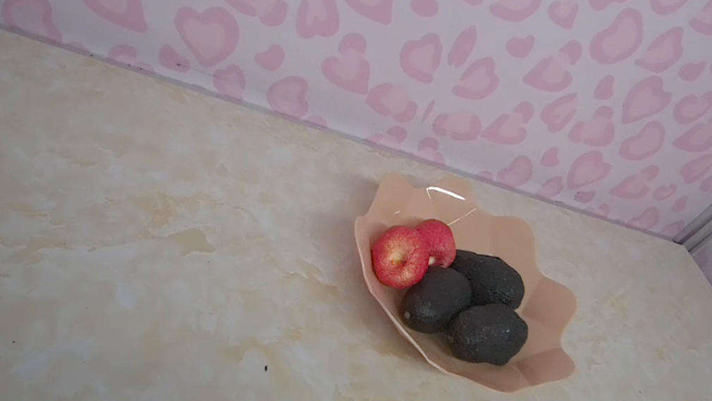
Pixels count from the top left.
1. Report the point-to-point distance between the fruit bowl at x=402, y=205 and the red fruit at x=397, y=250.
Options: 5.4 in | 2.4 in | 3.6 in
3.6 in
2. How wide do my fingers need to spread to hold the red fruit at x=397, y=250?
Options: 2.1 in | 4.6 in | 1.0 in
2.1 in
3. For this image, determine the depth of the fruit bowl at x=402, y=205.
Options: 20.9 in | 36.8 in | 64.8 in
20.9 in
